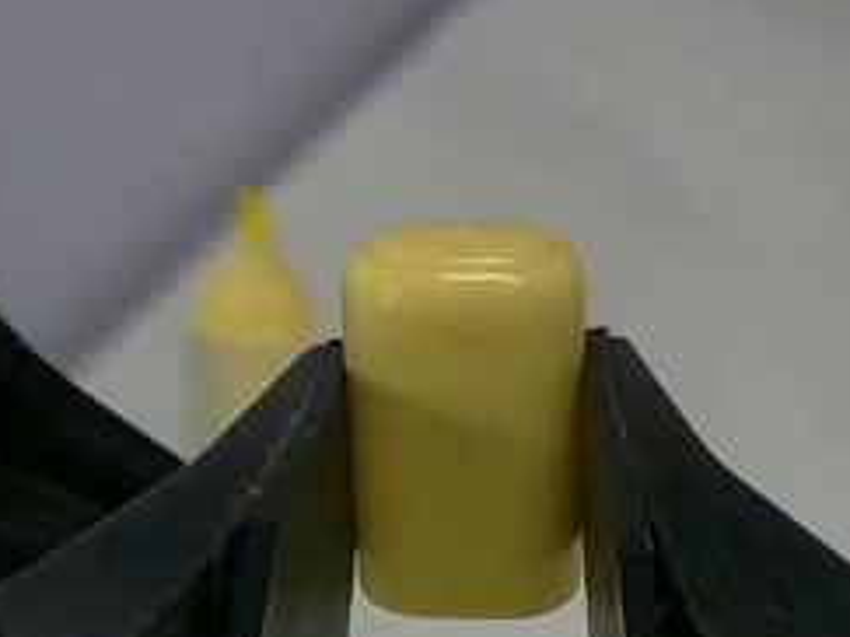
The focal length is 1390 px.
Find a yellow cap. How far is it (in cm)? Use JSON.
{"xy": [463, 414], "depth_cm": 13.5}
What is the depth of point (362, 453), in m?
0.138
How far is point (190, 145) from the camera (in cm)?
71.5
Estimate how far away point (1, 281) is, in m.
0.684
